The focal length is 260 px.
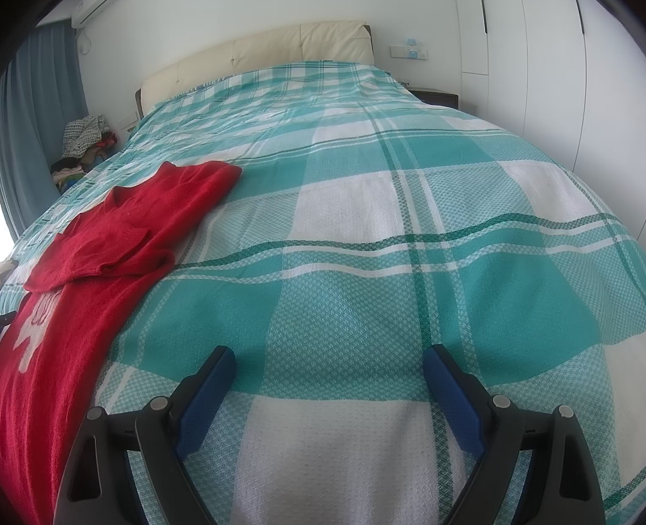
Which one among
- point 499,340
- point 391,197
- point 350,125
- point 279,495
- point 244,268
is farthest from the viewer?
point 350,125

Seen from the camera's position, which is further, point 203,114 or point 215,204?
point 203,114

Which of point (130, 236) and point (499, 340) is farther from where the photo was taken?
point (130, 236)

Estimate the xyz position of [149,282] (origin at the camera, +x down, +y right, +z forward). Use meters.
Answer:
(0.013, -0.125, 0.155)

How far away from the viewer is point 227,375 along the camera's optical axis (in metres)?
0.094

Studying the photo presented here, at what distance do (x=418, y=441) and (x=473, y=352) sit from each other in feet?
0.148

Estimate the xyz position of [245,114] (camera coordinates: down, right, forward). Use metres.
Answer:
(-0.559, -0.292, 0.823)

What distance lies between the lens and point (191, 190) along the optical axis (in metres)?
0.241

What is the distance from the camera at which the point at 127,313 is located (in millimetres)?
133

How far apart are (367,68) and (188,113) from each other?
1.034 meters

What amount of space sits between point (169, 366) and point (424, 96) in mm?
1624

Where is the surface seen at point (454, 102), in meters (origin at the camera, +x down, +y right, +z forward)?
(-0.963, 0.766, 1.169)

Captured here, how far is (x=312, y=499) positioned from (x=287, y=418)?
0.110 feet

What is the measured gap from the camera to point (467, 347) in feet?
0.311

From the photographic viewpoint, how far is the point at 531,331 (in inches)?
3.47

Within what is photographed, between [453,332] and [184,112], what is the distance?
66.06 inches

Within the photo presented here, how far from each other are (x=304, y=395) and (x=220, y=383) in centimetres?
3.4

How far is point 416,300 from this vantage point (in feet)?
0.384

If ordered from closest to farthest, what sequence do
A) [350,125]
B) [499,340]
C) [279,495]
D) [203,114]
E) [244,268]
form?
1. [279,495]
2. [499,340]
3. [244,268]
4. [350,125]
5. [203,114]

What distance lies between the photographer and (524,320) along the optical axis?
0.306 feet

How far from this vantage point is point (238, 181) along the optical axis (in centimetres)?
25.5

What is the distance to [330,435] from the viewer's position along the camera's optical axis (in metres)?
0.077

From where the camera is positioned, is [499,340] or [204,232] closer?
[499,340]
